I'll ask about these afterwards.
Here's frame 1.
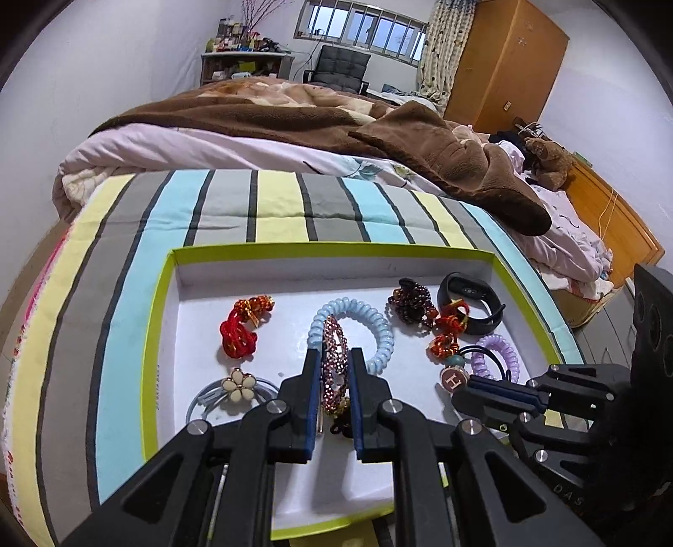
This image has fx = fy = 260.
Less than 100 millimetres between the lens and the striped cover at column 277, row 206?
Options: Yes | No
No
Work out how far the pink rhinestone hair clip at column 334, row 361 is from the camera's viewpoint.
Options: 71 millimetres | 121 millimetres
121 millimetres
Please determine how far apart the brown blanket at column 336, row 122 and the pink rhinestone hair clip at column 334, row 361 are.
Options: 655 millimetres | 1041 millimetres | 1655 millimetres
655 millimetres
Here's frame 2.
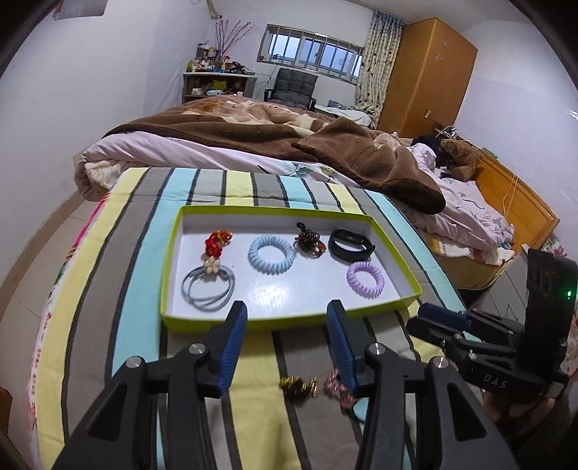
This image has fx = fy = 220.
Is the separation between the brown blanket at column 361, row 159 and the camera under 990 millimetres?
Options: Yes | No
Yes
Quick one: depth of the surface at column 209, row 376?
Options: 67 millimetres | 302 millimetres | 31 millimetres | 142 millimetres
67 millimetres
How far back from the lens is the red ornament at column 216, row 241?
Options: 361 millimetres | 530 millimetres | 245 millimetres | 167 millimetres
245 millimetres
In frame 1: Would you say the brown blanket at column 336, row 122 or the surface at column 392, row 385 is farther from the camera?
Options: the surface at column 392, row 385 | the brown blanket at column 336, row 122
the brown blanket at column 336, row 122
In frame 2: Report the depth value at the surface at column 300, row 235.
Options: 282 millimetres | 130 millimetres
282 millimetres
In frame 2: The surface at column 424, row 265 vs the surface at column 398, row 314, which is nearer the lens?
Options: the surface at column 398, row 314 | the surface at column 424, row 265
the surface at column 398, row 314
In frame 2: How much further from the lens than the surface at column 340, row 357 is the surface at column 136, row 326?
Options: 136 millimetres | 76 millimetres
76 millimetres
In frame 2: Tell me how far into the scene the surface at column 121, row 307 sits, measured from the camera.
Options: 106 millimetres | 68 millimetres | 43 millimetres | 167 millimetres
167 millimetres
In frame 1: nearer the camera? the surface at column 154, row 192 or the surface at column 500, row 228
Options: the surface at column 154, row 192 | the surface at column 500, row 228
the surface at column 154, row 192
